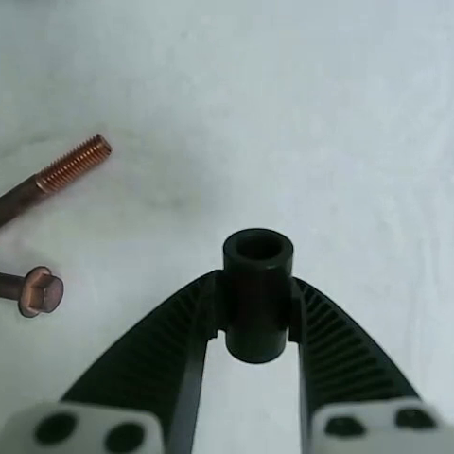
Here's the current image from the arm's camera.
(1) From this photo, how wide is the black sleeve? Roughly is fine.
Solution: I'd put it at 0.02m.
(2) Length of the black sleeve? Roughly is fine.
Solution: around 0.04m
